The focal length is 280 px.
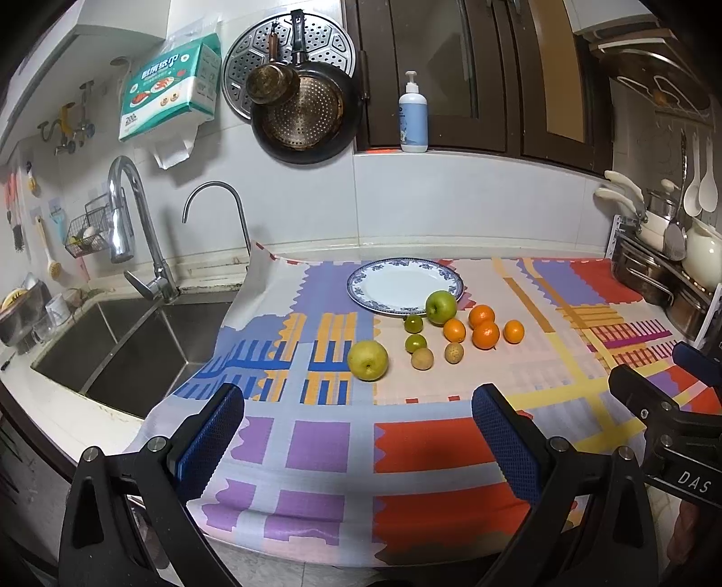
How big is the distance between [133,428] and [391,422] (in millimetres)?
349

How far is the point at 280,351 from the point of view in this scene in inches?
15.49

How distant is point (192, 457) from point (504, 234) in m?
0.69

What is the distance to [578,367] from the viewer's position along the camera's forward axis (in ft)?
0.99

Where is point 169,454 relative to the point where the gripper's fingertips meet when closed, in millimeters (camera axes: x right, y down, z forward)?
(-55, 8, -72)

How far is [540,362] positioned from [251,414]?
0.39 metres

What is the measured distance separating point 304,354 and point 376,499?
229 mm

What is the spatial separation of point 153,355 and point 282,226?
428mm

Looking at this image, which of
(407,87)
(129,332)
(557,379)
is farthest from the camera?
(129,332)

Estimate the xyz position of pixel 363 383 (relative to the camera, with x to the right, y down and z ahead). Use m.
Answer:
(0.007, 0.095, 0.334)

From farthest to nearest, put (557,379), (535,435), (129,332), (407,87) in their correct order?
(129,332)
(407,87)
(557,379)
(535,435)

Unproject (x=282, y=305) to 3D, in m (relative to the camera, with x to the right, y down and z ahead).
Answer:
(-0.140, -0.003, 0.506)

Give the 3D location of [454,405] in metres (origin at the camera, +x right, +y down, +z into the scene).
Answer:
(0.111, 0.113, 0.291)

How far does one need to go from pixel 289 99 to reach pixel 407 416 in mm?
555

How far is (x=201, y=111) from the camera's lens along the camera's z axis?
0.38 metres

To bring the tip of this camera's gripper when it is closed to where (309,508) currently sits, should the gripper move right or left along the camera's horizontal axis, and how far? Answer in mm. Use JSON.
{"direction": "left", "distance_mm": 43}

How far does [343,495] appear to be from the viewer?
0.695ft

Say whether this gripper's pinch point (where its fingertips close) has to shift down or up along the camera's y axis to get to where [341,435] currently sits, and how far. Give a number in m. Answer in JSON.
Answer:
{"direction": "down", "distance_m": 0.101}

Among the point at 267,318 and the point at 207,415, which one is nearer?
the point at 207,415

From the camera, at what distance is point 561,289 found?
48.6 cm

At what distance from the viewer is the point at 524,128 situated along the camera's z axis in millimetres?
484

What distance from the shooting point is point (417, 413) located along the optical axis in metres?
0.29

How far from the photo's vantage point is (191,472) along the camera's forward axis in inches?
2.37

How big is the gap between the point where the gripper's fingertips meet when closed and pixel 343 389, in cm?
20.8

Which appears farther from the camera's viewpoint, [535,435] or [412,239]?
[412,239]

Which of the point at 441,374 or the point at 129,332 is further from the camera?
the point at 129,332

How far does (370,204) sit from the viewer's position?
1.865 feet
